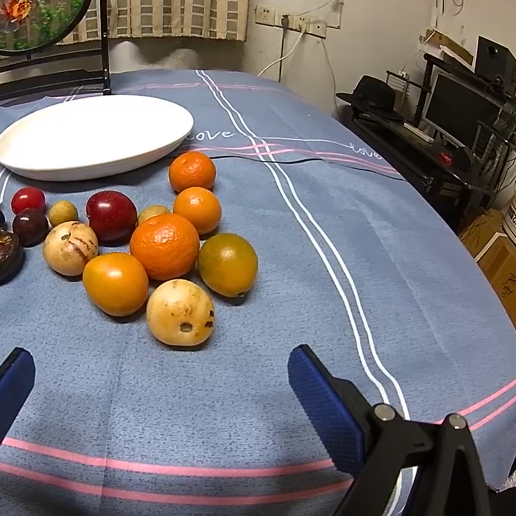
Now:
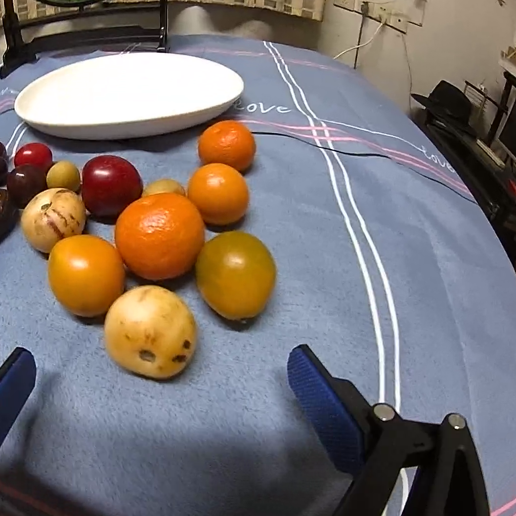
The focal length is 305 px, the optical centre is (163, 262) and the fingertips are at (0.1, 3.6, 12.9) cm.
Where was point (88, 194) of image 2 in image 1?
[96, 224]
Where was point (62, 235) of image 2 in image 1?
[86, 257]
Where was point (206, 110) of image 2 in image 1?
[170, 144]
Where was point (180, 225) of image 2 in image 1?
[184, 234]
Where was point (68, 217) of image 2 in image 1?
[89, 242]
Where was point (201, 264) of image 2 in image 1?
[203, 261]
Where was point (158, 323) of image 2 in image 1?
[191, 300]
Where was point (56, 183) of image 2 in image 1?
[59, 220]
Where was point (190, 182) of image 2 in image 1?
[174, 205]
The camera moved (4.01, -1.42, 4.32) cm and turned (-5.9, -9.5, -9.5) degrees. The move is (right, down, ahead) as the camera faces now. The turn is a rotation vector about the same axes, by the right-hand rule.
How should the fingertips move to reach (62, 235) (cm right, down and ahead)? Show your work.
In image 1: (86, 257)
Lens distortion: small
With the camera's turn undone = (86, 257) rotated by (5.9, 9.5, 9.5) degrees = (142, 218)
Shift in x = 142 - 62 = 80 px
Pixels from centre = 142 - 163 = -21 px
Depth = (focal length * move right - pixels from centre * move ahead) / shift = (305 * 4.01 - (-21) * 4.32) / 80 = (1223.05 - (-90.72)) / 80 = 1313.77 / 80 = 16.4 cm
Right of the camera ~ -5.6 cm
Down from the camera ~ -1.6 cm
From the fingertips = (right, down, depth) - fingertips = (-5.6, -1.6, 16.4) - (0.1, 3.6, 12.9) = (-5.7, -5.2, 3.5) cm
Is that point where the fingertips would close? no
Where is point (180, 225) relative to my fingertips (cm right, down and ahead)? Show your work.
In image 1: (184, 234)
Lens distortion: small
With the camera's turn undone = (184, 234) rotated by (5.9, 9.5, 9.5) degrees = (244, 209)
Shift in x = 244 - 180 = 64 px
Pixels from centre = 244 - 163 = 81 px
Depth = (focal length * move right - pixels from centre * move ahead) / shift = (305 * 4.01 - 81 * 4.32) / 64 = (1223.05 - 349.92) / 64 = 873.13 / 64 = 13.6 cm
Right of the camera = (x - centre x) * depth / focal length = (180 - 163) * 13.6 / 305 = 0.8 cm
Down from the camera = (y - centre y) * depth / focal length = (225 - 262) * 13.6 / 305 = -1.6 cm
From the fingertips = (right, down, depth) - fingertips = (0.8, -1.6, 13.6) - (0.1, 3.6, 12.9) = (0.7, -5.2, 0.7) cm
Is that point where the fingertips would close? no
